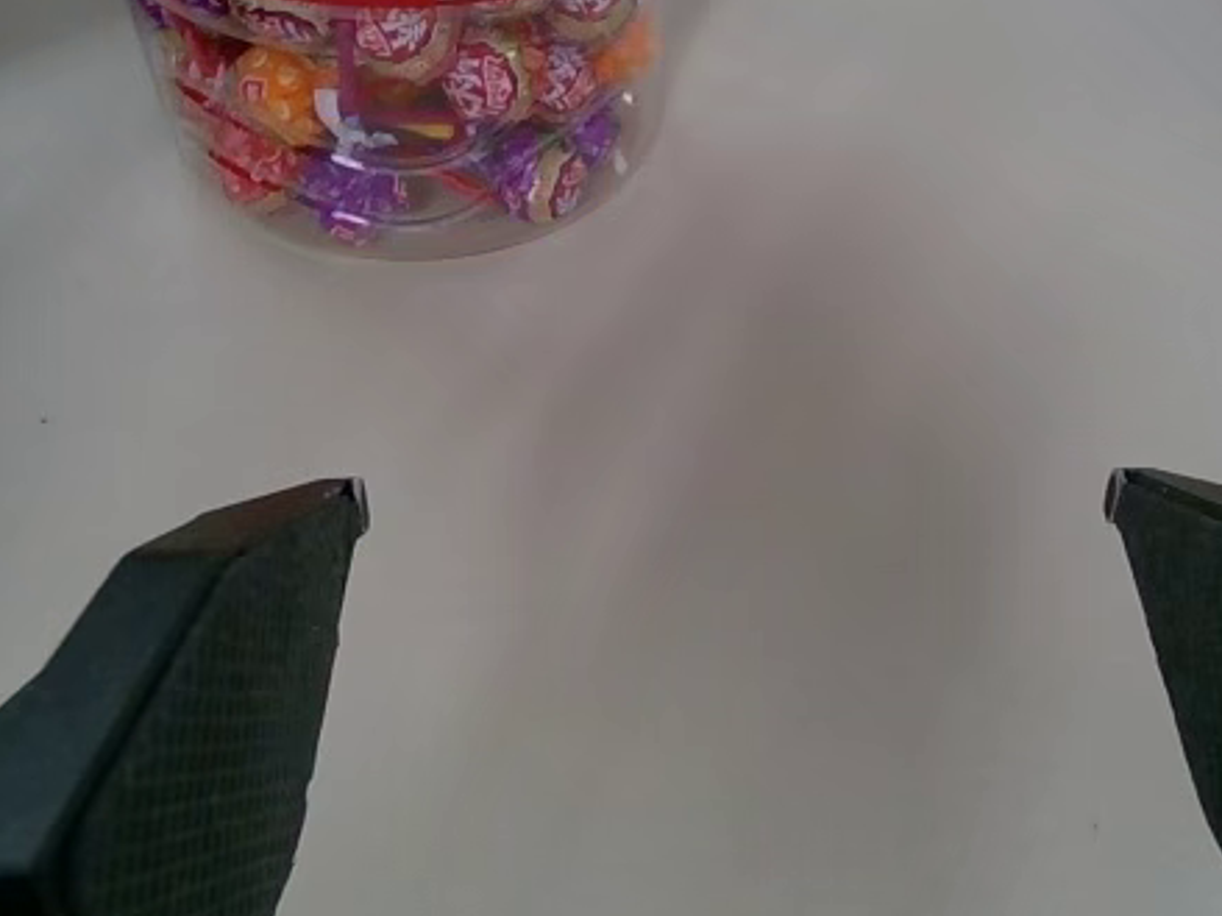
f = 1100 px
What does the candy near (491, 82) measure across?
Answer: 17 millimetres
